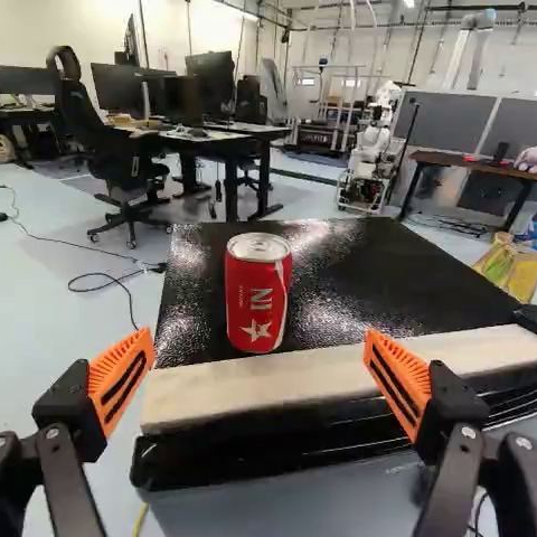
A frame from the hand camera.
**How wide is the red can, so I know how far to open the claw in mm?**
About 54 millimeters

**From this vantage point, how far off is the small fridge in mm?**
About 380 millimeters

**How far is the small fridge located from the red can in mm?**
About 215 millimeters

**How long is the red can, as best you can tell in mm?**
About 112 millimeters

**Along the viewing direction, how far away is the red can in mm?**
About 220 millimeters

